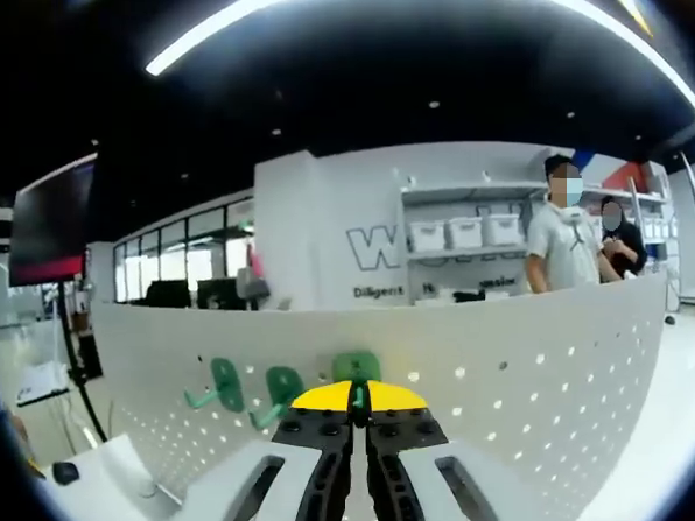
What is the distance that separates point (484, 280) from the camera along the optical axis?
89.74 inches

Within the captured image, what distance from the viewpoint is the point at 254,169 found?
311.1 cm

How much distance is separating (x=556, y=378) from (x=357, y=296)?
2.598m

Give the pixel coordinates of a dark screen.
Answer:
[53, 217]

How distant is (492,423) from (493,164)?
2.972 meters

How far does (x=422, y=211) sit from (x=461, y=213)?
0.417m

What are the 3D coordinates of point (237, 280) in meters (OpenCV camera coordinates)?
(-1.283, 0.224, 2.670)

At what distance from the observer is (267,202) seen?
2.799 meters

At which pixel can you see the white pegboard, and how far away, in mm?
(541, 388), 100 mm

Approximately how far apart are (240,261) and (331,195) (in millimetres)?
1848

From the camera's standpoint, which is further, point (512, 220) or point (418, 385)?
point (512, 220)

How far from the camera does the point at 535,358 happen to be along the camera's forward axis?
10.3 cm

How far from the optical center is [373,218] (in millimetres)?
2665

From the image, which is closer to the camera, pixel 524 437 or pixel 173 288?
pixel 524 437

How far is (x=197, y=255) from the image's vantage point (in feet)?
12.589

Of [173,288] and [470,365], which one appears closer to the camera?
[470,365]

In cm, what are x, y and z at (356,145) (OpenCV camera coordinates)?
(9.5, -140.7, 277.8)

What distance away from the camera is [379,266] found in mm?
2632

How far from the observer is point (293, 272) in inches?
105.75
